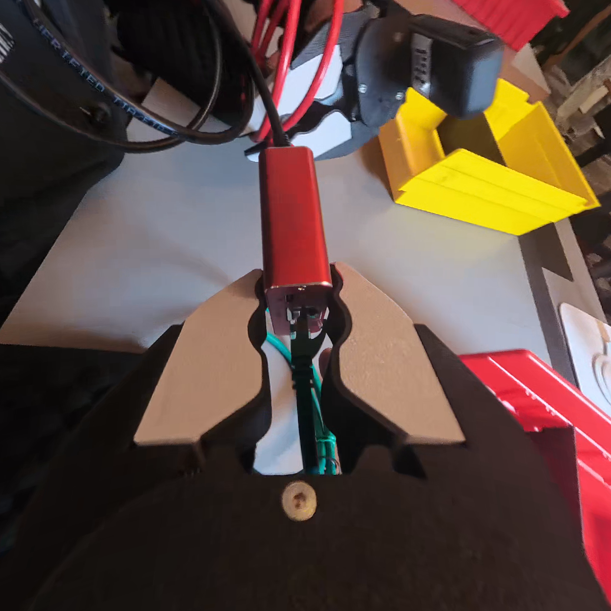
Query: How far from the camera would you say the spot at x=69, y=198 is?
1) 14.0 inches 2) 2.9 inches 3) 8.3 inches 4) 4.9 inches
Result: 3
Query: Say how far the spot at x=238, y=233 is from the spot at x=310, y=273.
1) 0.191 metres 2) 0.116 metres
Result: 1
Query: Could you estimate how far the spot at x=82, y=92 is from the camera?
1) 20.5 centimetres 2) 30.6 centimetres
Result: 1
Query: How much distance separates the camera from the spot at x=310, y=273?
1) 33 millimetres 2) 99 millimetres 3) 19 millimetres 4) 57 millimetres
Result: 2
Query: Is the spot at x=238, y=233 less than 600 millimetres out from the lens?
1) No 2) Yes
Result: 2
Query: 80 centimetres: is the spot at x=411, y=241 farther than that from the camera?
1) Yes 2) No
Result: 2
